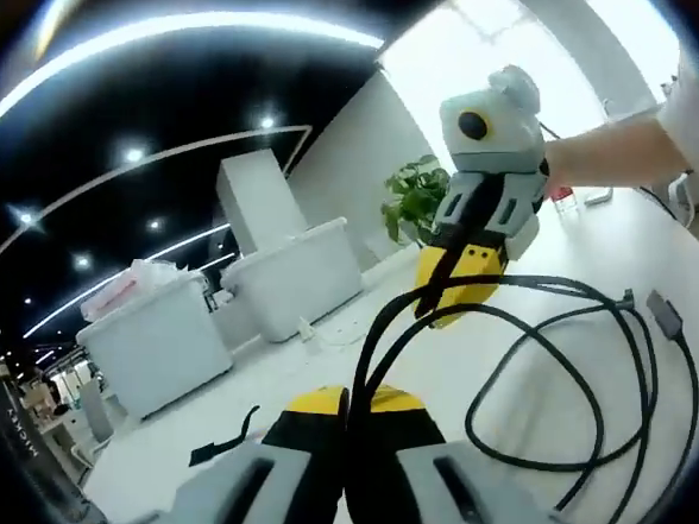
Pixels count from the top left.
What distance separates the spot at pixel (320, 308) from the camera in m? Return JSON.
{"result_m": 0.71}
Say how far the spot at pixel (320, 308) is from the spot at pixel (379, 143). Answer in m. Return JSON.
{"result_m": 2.54}
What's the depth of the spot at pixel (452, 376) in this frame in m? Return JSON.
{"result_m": 0.20}
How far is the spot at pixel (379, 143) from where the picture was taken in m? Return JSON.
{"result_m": 2.70}
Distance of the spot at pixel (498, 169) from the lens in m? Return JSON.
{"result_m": 0.16}
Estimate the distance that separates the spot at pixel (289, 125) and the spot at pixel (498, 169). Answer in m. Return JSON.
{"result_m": 3.44}
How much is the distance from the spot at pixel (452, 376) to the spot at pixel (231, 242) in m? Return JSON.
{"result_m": 5.55}
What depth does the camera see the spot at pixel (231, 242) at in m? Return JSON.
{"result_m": 5.04}
